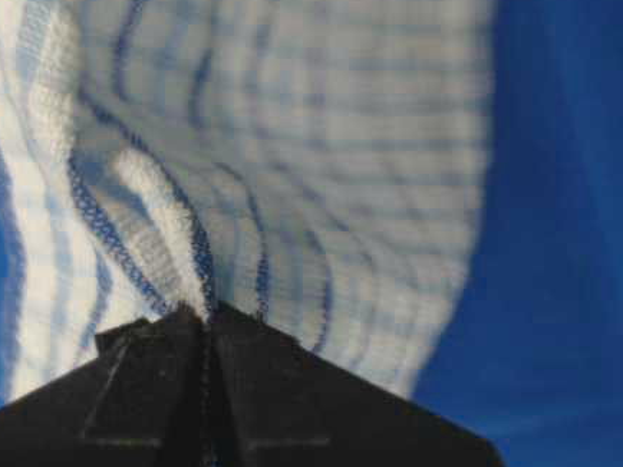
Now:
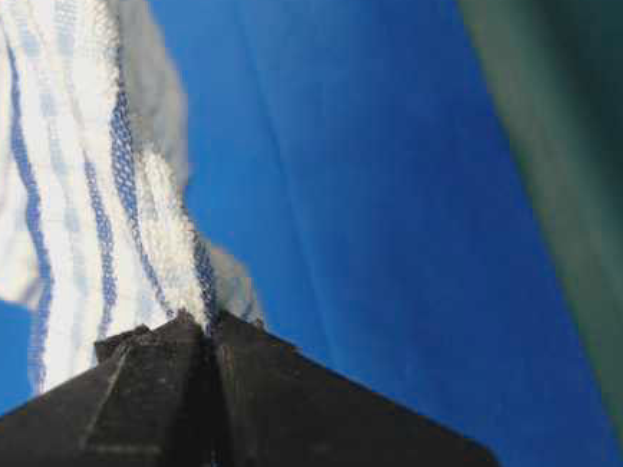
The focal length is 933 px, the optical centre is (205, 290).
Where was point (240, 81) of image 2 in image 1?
out of view
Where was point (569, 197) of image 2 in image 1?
out of view
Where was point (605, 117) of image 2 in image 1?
out of view
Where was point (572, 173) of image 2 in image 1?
out of view
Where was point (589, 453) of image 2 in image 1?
out of view
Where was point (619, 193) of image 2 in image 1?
out of view
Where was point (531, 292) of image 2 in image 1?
out of view
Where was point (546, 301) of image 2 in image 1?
out of view
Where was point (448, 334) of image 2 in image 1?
out of view
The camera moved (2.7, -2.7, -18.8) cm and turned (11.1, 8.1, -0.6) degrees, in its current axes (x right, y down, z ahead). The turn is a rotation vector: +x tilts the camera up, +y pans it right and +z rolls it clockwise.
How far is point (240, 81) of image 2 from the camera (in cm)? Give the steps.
Match in image 1: out of view, so can't triangulate
Depth ≈ 54.2 cm
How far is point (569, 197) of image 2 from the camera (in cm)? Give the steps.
Match in image 1: out of view, so can't triangulate
Depth ≈ 52.2 cm
